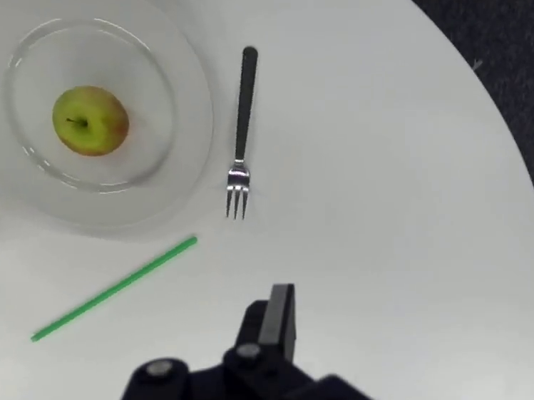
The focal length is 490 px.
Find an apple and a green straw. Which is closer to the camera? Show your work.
Apple: at (90, 120), depth ≈ 46.4 cm
Green straw: at (189, 243), depth ≈ 59.2 cm
Comparison: 46.4 < 59.2
Answer: apple
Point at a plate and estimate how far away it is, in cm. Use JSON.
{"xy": [55, 38], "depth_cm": 49.4}
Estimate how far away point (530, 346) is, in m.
0.683
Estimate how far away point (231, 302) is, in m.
0.625
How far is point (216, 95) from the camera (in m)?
0.534
